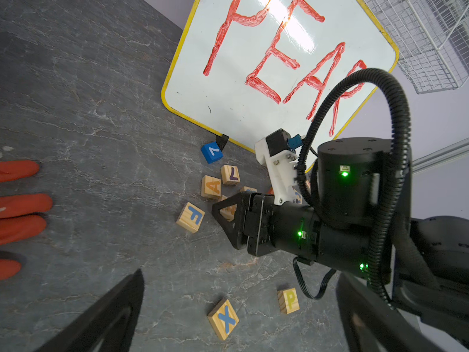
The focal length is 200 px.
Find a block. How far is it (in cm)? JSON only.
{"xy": [222, 318], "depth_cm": 25.3}
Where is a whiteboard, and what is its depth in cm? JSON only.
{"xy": [256, 60], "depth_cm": 32.2}
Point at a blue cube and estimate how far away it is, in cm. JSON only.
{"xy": [211, 150], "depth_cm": 35.6}
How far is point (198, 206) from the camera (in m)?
0.31
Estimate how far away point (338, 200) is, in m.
0.16
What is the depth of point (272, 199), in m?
0.23
